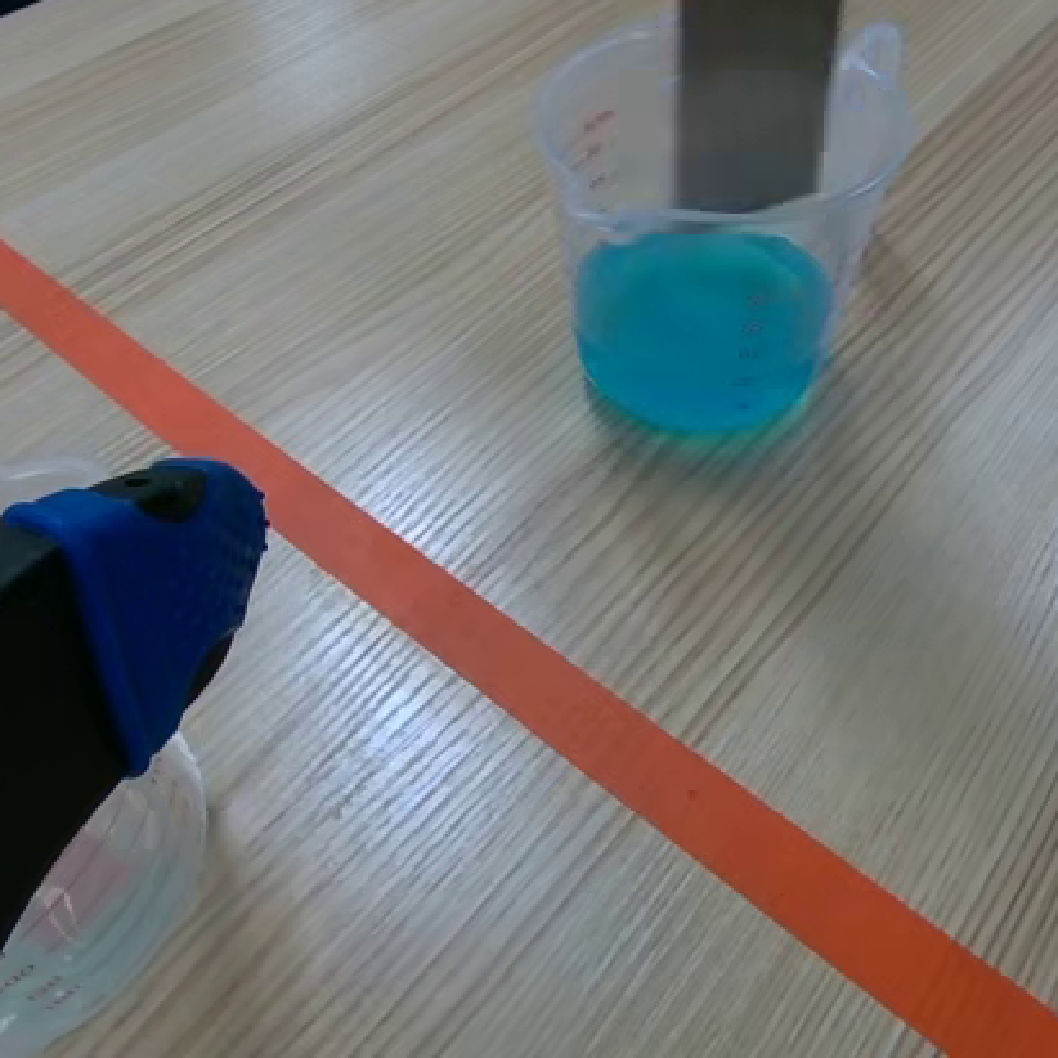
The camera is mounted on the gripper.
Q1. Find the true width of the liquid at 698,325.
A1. 67 millimetres

